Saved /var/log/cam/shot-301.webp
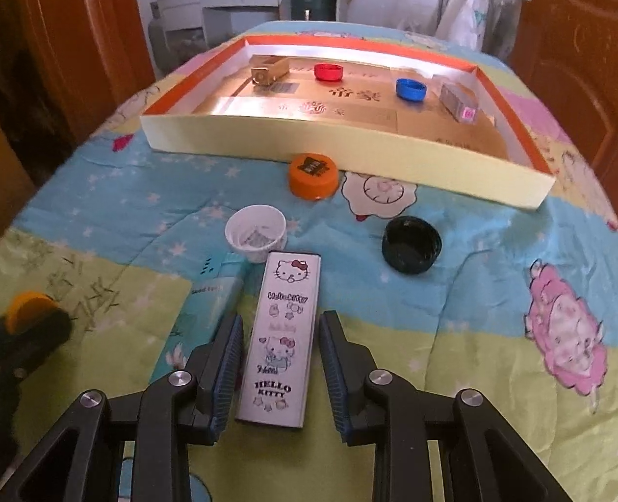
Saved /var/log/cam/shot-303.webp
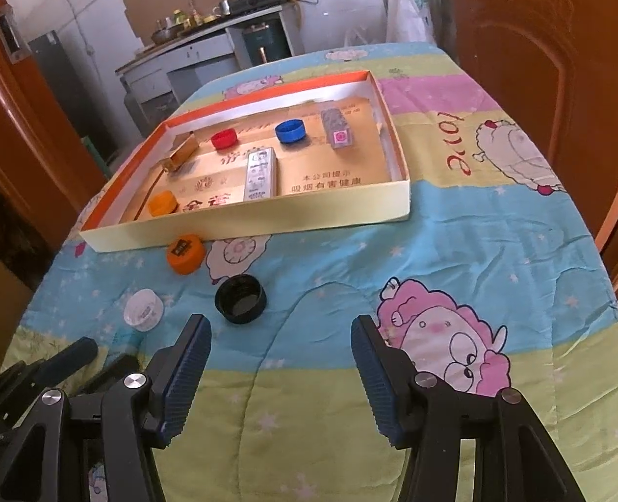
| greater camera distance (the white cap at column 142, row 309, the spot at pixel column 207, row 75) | the spot at pixel column 207, row 75 |
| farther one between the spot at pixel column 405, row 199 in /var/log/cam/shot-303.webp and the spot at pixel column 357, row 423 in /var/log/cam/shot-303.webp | the spot at pixel column 405, row 199 in /var/log/cam/shot-303.webp |
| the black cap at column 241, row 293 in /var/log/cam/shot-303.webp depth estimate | 183 millimeters |
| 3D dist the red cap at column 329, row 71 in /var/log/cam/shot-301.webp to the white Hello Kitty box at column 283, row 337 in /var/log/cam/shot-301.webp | 261 millimeters |
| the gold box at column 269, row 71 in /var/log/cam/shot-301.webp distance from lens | 255 millimeters |
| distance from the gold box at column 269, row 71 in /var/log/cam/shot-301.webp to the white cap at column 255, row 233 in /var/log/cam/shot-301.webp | 197 millimeters |
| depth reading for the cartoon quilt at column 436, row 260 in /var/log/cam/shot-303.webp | 171 millimeters |
